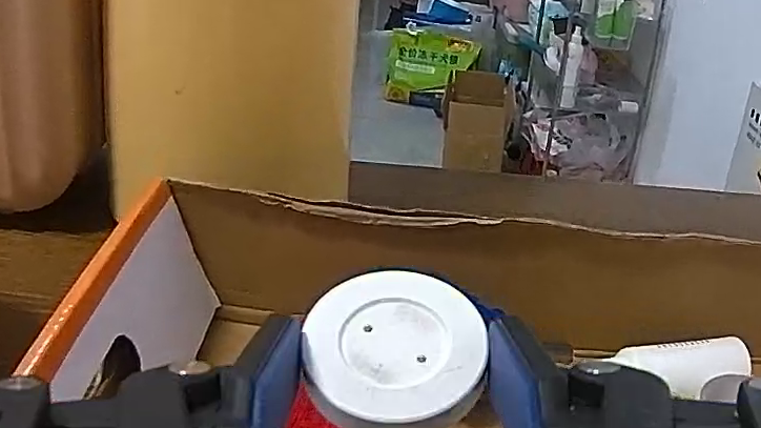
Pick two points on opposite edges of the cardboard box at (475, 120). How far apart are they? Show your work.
Physical size ≈ 17.3 cm
Edges: (445, 119), (510, 123)
Size in the image = √((510 - 445)² + (123 - 119)²) = 65 px
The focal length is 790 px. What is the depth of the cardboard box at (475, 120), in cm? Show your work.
Depth = focal length · physical size / size in the image = 790 · 17.3 / 65 = 210.3 cm
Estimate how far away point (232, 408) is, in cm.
10.1
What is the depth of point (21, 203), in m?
0.39
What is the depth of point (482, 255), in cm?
33.4
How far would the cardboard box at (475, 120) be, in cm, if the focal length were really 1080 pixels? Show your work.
Depth = focal length · physical size / size in the image = 1080 · 17.3 / 65 = 287.4 cm
